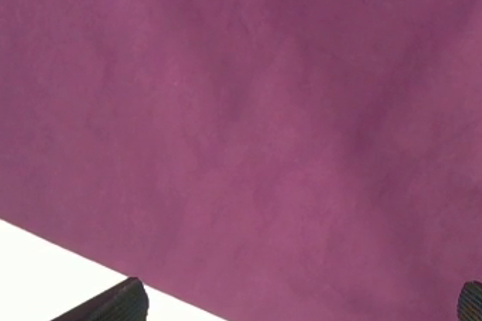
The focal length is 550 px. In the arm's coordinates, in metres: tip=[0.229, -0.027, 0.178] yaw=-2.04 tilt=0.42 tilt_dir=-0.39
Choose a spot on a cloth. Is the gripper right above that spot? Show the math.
Cloth: at (310, 100)
Going straight down, the gripper lands at: (315, 117)
Error right in the image ≈ -0.003 m
Error up in the image ≈ 0.010 m
Image right, in the arm's axes = (cos(yaw), sin(yaw)) = (cos(-2.04), sin(-2.04)) = (-0.452, -0.892)
Image up, in the arm's axes = (-sin(yaw), cos(yaw)) = (0.892, -0.452)
Move = error right × image right + error up × image up = -0.003 × (-0.452, -0.892) + 0.010 × (0.892, -0.452) = (0.010, -0.002) m
Target = tip + move = (0.229, -0.027) + (0.010, -0.002) = (0.239, -0.029) m
Length of the move = √(0.010² + (-0.002)²) = 0.010 m
Lined up (within 0.02 m)? 0.010 < 0.02, so yes
